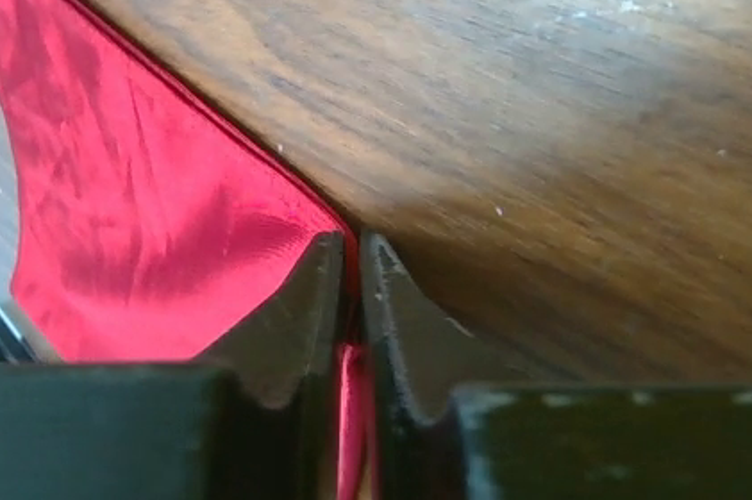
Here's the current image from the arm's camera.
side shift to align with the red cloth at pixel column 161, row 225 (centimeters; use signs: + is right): -6
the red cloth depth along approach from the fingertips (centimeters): 5
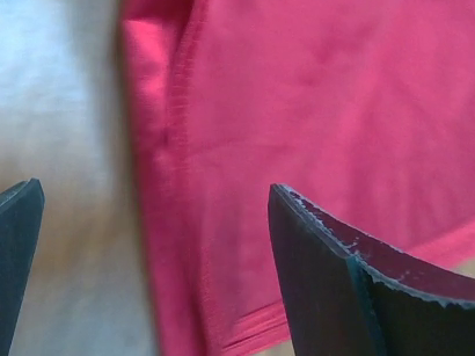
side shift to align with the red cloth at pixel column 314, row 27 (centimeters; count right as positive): 7
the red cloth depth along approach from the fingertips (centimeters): 10
